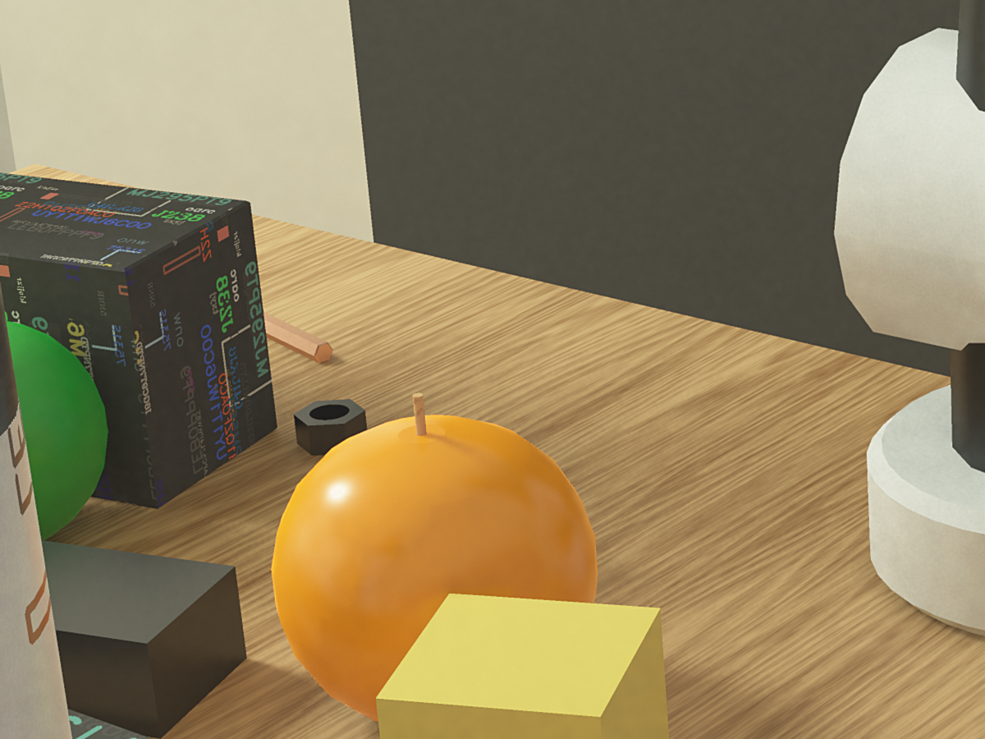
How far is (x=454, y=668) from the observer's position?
619mm

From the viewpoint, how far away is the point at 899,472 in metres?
0.732

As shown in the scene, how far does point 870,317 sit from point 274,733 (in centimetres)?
18.7

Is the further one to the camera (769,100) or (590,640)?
(769,100)

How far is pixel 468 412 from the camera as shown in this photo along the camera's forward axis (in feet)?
2.897

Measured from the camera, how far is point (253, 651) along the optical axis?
2.442 ft

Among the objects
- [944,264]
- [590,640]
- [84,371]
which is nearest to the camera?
[590,640]

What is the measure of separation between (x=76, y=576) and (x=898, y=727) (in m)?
0.215

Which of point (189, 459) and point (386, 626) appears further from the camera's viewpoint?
point (189, 459)

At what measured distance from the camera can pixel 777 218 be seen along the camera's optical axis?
1.168 metres

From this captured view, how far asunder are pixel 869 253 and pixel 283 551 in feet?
0.547

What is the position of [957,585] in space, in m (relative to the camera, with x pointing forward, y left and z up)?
(0.714, -0.118, -0.054)

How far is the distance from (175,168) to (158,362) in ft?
7.934

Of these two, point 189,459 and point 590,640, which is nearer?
point 590,640

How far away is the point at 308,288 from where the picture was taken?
39.37 inches

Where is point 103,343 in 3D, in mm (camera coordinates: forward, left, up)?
(819, 113, 7)

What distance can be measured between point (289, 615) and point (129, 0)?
2.539 m

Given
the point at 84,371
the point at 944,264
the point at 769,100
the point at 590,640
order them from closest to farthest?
the point at 590,640, the point at 944,264, the point at 84,371, the point at 769,100

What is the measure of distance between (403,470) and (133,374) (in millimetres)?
173

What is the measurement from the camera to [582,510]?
688 millimetres

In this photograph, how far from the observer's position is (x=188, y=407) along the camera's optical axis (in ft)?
2.755

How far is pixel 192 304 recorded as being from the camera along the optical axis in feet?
2.740

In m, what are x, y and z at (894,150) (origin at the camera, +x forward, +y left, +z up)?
(0.706, -0.100, 0.055)
